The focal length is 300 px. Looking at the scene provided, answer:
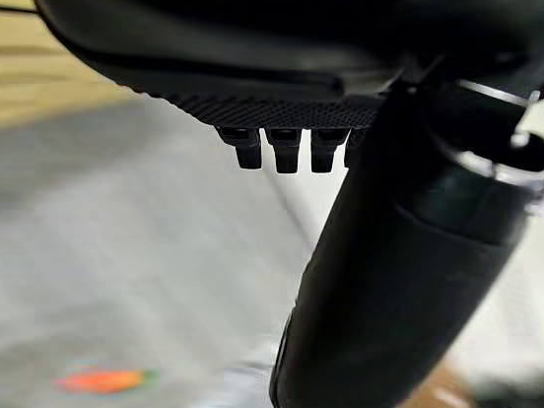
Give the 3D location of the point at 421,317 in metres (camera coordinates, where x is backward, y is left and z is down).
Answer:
(-0.063, -0.033, 0.025)

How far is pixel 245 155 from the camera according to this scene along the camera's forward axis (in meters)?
0.161

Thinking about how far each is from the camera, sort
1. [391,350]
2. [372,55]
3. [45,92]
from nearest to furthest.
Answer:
[372,55]
[391,350]
[45,92]

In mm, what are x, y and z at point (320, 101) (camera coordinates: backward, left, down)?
(-61, -10, -21)

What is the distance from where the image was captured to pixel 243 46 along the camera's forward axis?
0.166 ft

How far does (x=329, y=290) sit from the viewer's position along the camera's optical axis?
0.241 feet

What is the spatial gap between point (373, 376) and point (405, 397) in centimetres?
1.6

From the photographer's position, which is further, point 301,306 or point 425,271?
point 301,306

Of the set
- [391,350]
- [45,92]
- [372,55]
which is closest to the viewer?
[372,55]

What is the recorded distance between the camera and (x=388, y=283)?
0.062 meters

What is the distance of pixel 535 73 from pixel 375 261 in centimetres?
4.4

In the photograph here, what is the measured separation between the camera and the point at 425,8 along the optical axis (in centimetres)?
4.1

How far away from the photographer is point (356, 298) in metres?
0.067

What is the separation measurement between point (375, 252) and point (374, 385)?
0.145 feet

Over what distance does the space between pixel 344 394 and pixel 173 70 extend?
0.092m

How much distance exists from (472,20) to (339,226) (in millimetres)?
44

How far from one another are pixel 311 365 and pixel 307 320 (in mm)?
13

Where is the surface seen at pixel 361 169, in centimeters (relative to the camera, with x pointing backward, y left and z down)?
(-6.2, -1.9, -0.7)

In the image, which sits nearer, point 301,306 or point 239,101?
point 239,101

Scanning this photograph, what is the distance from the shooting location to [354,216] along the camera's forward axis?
0.064 meters

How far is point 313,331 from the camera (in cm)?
8.2

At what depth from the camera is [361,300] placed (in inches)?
2.63

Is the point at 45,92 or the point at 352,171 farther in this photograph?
the point at 45,92
